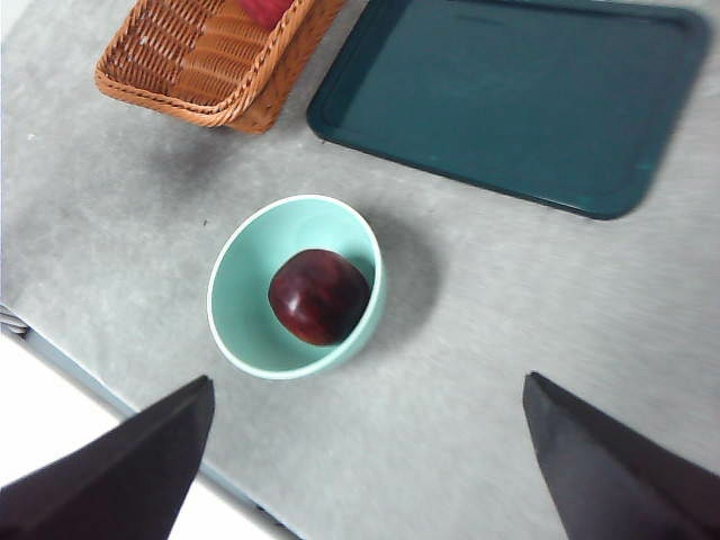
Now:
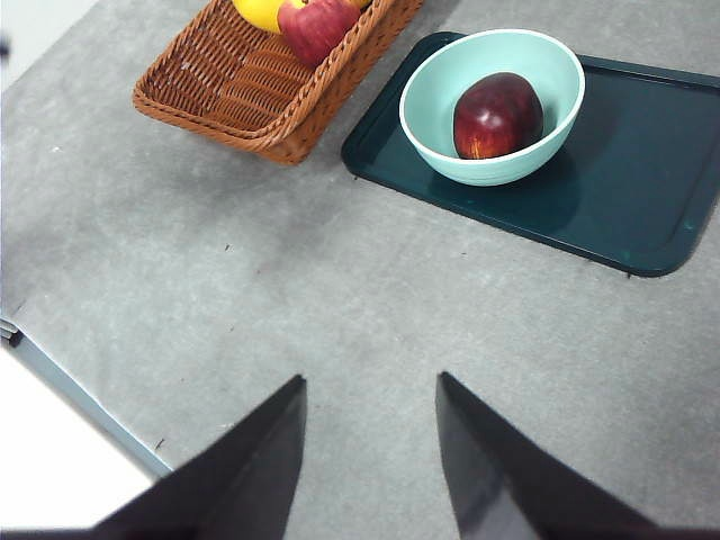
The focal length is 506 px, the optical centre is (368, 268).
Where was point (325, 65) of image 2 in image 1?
[279, 30]
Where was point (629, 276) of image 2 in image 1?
[588, 220]
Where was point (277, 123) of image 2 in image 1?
[236, 95]
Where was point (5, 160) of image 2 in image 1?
out of view
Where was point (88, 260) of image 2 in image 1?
[75, 246]
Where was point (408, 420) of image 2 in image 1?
[386, 375]
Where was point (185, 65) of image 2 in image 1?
[143, 40]
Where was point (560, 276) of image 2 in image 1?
[523, 226]
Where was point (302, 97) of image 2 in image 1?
[258, 65]
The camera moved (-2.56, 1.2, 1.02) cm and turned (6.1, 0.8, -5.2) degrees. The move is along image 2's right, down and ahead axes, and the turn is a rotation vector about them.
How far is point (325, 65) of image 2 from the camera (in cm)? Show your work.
Match in image 1: (279, 30)
Lens distortion: small
Without the rotation = (279, 30) rotated by (-6.1, -0.8, 5.2) degrees = (294, 85)
Parallax in x = 294 - 325 = -31 px
Pixels from centre = 294 - 368 = -74 px
Depth = (focal length · move right - pixels from centre · move ahead) / parallax = (506 · (-2.56) - (-74) · 1.02) / (-31) = (-1295.36 - (-75.48)) / (-31) = -1219.88 / (-31) = 39.4 cm
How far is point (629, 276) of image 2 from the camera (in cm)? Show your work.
Match in image 1: (588, 220)
Lens distortion: small
Without the rotation = (588, 220) rotated by (-6.1, -0.8, 5.2) degrees = (580, 294)
Parallax in x = 580 - 629 = -49 px
Pixels from centre = 580 - 368 = 212 px
Depth = (focal length · move right - pixels from centre · move ahead) / parallax = (506 · (-2.56) - 212 · 1.02) / (-49) = (-1295.36 - 216.24) / (-49) = -1511.6 / (-49) = 30.8 cm
